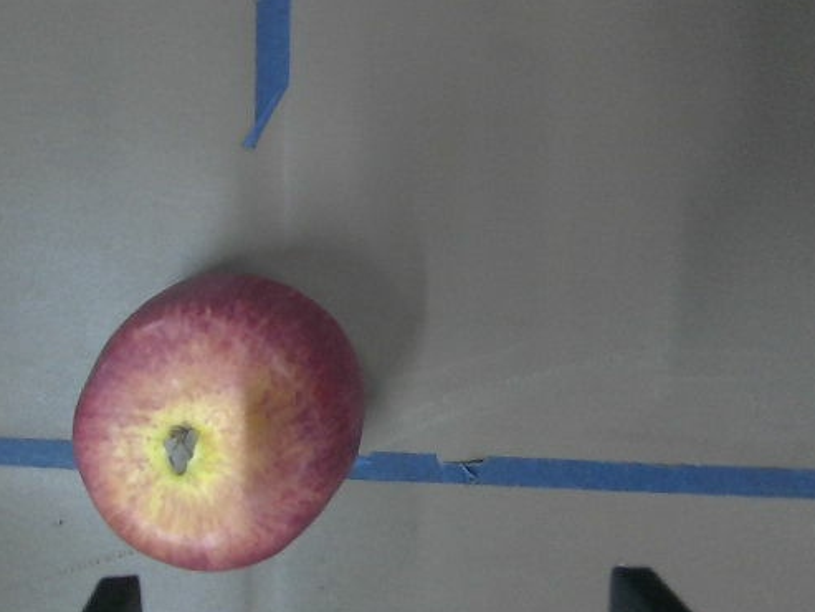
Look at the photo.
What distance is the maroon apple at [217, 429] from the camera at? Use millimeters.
177
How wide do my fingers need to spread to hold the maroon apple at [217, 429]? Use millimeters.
64
